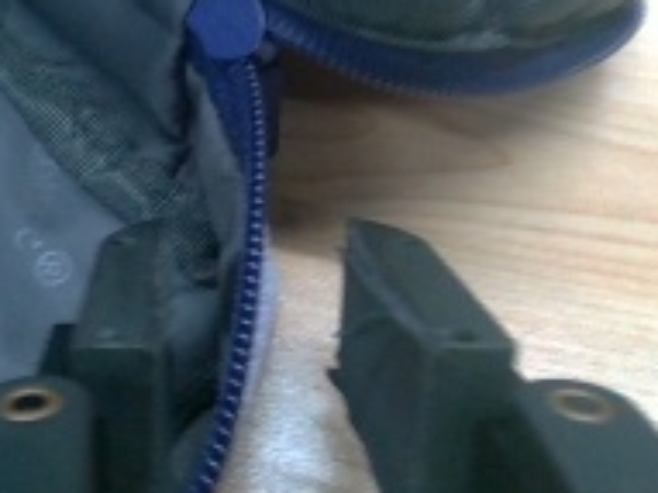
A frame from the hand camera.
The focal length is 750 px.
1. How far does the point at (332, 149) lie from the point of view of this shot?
approximately 0.15 m
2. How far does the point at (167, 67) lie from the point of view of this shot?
approximately 0.10 m
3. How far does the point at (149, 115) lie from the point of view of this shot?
approximately 0.11 m
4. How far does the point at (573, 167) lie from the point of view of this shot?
approximately 0.15 m
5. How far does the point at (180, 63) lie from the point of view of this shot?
approximately 0.10 m
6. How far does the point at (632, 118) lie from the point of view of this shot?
approximately 0.16 m
